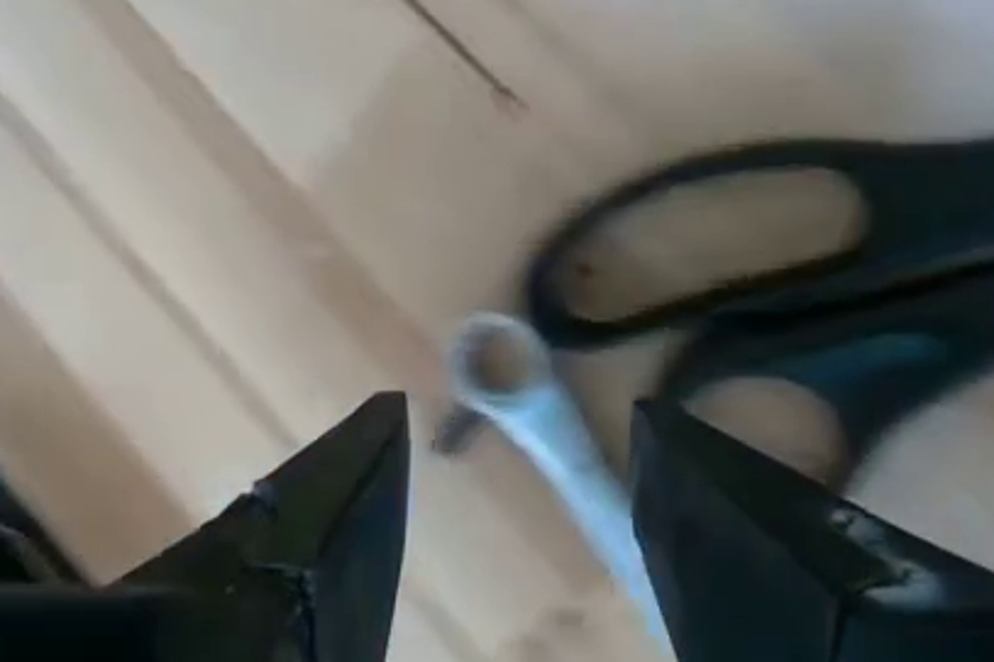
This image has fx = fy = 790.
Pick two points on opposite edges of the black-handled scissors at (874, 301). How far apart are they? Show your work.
Real span ≈ 4.9 cm
Edges: (867, 141), (881, 434)
Span in pixels = √((881 - 867)² + (434 - 141)²) = 293 px
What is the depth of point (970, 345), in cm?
12.2
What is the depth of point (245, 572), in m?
0.061
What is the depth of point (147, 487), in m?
0.209
